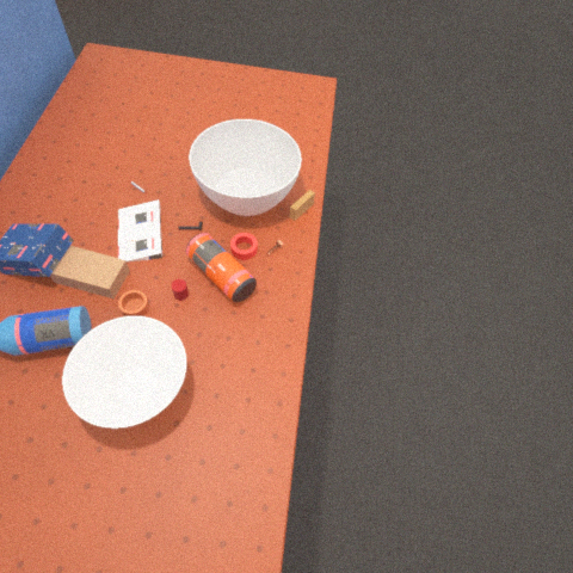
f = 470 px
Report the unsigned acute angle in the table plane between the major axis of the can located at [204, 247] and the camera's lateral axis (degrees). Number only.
47
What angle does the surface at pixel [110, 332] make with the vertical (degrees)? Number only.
31
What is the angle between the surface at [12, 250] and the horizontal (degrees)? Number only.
20
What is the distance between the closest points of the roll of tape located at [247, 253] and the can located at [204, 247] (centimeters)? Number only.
1.7
